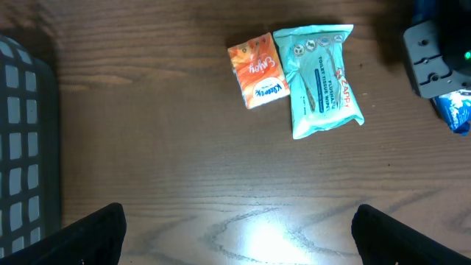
Give me the depth of the teal pack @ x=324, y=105. Give it in cm.
Answer: 25.8 cm from the camera.
Quick sanity check: is the orange packet closer than 10 cm to the end effector tips?
Answer: no
gripper to the teal pack: go left or go right?
Answer: Right.
